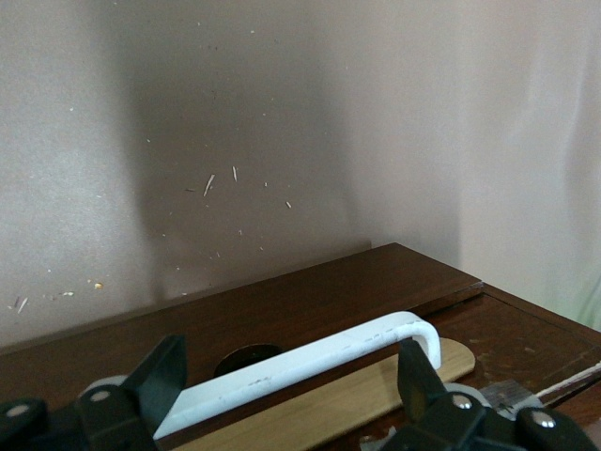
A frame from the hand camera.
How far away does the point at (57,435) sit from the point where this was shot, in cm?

10.2 cm

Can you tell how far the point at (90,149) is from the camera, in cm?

23.7 cm

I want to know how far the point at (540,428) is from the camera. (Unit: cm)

9.2 cm

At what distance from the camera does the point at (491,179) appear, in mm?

380 mm

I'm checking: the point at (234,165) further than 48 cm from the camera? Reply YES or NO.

NO

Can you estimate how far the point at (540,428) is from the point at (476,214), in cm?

32.3 cm

